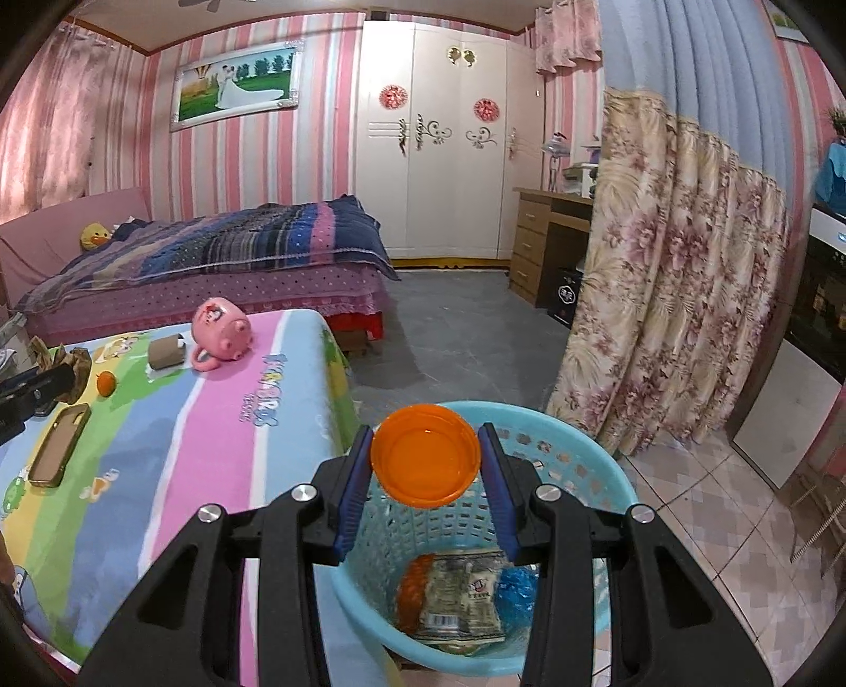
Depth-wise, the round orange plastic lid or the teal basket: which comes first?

The round orange plastic lid

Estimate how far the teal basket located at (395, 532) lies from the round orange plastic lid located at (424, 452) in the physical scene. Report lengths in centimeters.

26.3 cm

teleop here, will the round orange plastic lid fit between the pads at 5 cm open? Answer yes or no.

Yes

